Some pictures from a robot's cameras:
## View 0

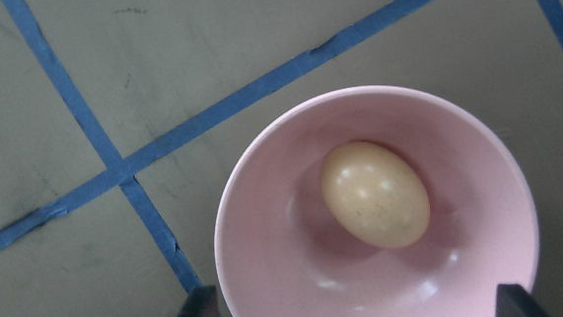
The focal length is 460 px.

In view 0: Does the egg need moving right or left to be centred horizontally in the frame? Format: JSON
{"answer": "left"}

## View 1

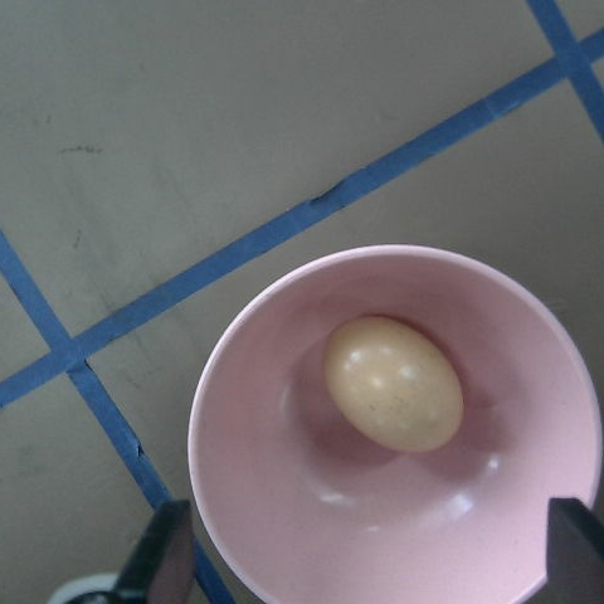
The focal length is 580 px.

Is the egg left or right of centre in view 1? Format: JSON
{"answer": "right"}

